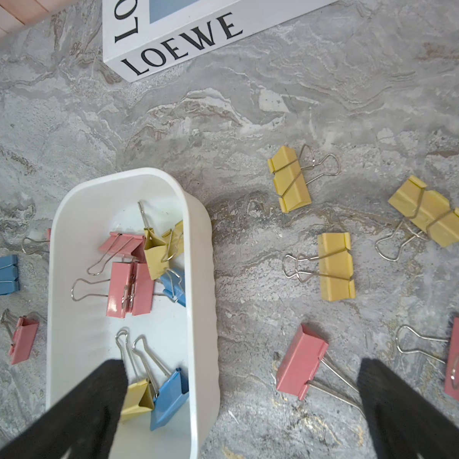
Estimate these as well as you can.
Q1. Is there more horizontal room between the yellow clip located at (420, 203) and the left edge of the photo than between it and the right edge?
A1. yes

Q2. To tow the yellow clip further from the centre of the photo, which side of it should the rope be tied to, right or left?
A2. right

